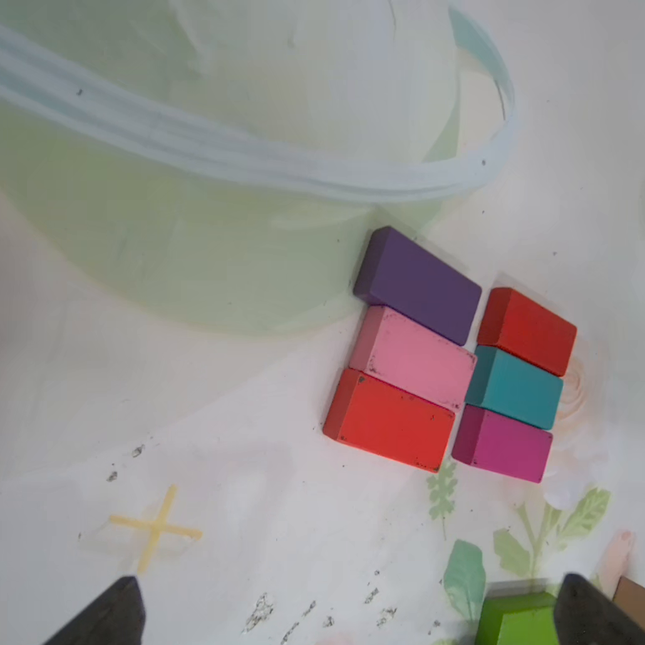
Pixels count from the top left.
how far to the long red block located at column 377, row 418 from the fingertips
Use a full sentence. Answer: The gap between the jaw tips and the long red block located at column 377, row 418 is about 9.7 centimeters.
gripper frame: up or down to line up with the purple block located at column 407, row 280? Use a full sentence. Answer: In the gripper's own frame, the vertical direction toward the purple block located at column 407, row 280 is up.
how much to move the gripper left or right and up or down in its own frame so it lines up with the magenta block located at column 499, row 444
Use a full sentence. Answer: To line the gripper up with the magenta block located at column 499, row 444 in its own frame, it should move 7.7 centimeters right and 5.0 centimeters down.
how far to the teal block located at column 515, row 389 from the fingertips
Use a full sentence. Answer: The gap between the jaw tips and the teal block located at column 515, row 389 is about 16.2 centimeters.
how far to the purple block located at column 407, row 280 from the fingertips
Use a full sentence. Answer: The gap between the jaw tips and the purple block located at column 407, row 280 is about 12.8 centimeters.
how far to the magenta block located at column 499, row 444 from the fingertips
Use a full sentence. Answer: The gap between the jaw tips and the magenta block located at column 499, row 444 is about 15.1 centimeters.
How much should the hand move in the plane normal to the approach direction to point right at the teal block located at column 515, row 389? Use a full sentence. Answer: The sideways and vertical offset from the gripper's axis to the teal block located at column 515, row 389 is 8.7 centimeters right and 2.6 centimeters down.
